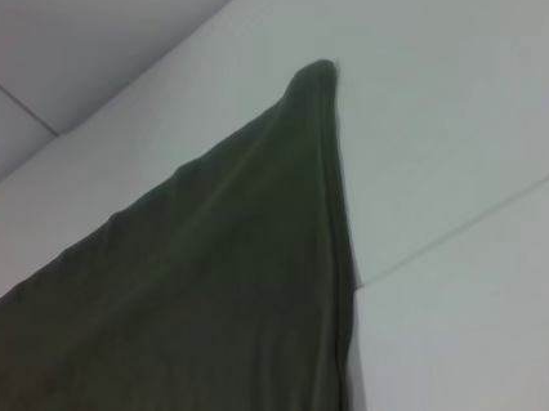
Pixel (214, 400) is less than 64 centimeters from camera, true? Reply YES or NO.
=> YES
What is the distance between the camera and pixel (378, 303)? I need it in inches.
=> approximately 15.6 inches
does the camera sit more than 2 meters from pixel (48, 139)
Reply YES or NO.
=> NO
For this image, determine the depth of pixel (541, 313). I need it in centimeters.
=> approximately 32.4 centimeters
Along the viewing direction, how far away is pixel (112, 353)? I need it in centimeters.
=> approximately 55.2 centimeters
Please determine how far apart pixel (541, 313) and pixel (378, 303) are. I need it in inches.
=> approximately 3.7 inches
